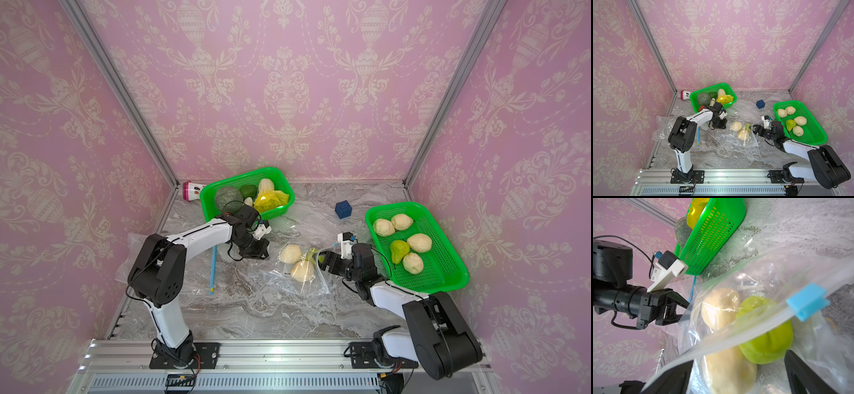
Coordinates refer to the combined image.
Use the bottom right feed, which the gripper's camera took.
gripper to the green fruit at (765, 342): go left or go right?
[A] right [B] left
-> [A]
The green fruit at (765, 342): still ahead of the fingertips after they advance 4 centimetres in the direction they face?
[A] No [B] Yes
-> [A]
